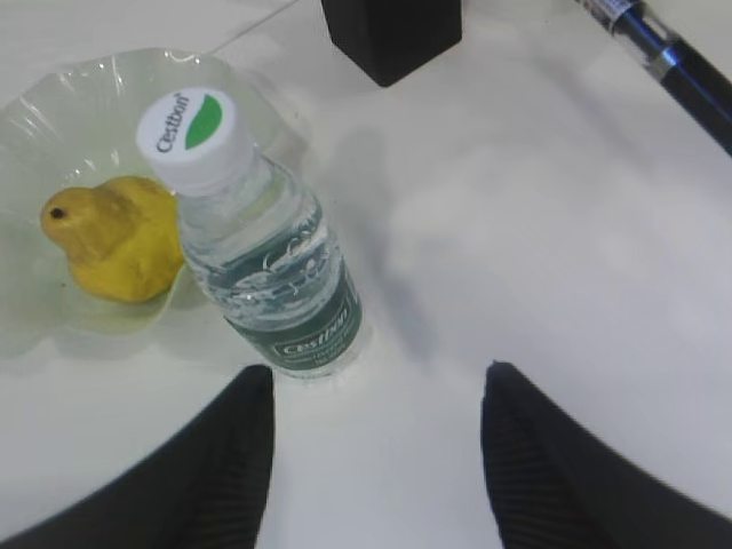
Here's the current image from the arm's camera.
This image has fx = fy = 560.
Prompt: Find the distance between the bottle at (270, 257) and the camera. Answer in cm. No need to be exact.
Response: 21 cm.

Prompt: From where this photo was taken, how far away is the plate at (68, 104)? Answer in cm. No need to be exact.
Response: 39 cm.

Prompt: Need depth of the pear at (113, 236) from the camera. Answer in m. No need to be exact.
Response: 0.30 m.

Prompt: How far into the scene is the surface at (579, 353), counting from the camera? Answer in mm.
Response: 296 mm.

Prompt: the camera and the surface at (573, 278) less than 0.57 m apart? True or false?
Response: True.

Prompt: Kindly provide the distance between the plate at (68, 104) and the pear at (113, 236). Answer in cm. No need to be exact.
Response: 15 cm.

